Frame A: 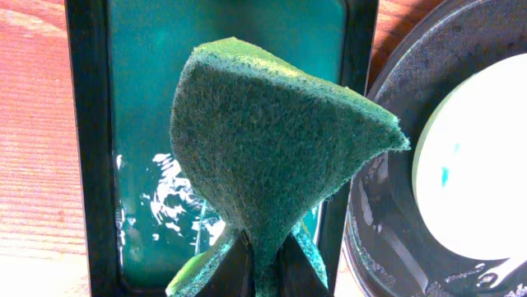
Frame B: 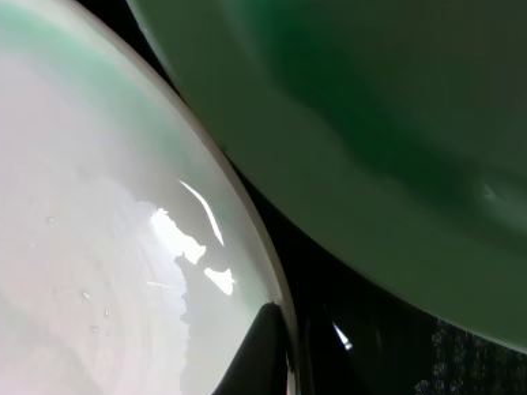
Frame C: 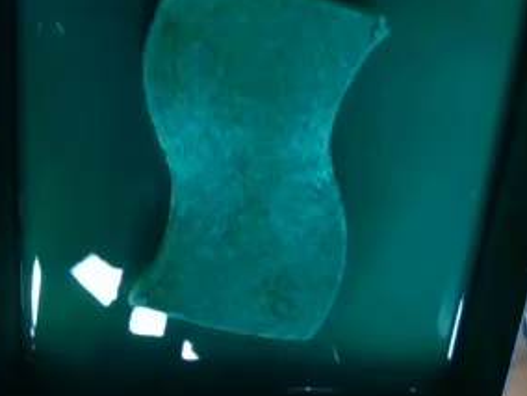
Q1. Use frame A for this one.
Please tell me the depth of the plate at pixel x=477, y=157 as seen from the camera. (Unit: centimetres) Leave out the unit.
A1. 24.5

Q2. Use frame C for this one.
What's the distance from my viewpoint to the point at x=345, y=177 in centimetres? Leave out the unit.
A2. 22.7

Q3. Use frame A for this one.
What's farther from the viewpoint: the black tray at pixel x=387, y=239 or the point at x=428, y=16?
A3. black tray at pixel x=387, y=239

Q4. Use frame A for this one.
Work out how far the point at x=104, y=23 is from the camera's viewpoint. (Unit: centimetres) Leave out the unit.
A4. 18.5

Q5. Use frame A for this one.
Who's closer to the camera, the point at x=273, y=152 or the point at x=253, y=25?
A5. point at x=273, y=152

